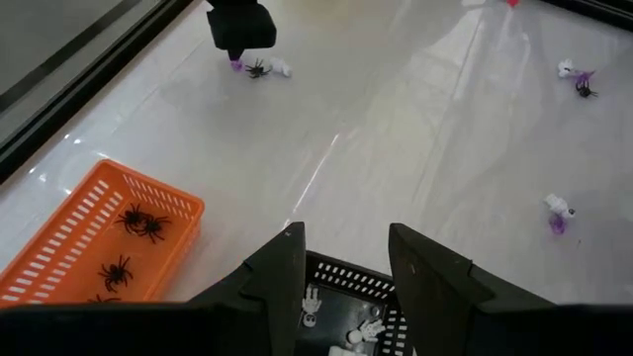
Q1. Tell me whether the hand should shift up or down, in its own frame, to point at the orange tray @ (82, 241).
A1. down

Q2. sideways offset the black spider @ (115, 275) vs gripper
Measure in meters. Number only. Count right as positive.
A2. -0.206

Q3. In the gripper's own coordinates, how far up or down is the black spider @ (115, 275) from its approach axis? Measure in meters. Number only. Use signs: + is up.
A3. -0.133

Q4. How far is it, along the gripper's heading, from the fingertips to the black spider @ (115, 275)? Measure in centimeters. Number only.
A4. 15.7

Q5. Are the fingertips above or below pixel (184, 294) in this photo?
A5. above

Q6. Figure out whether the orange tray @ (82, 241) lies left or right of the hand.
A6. left

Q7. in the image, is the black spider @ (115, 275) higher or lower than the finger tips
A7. lower

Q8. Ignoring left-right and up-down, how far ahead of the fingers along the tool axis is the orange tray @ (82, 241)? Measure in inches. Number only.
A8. 6.6

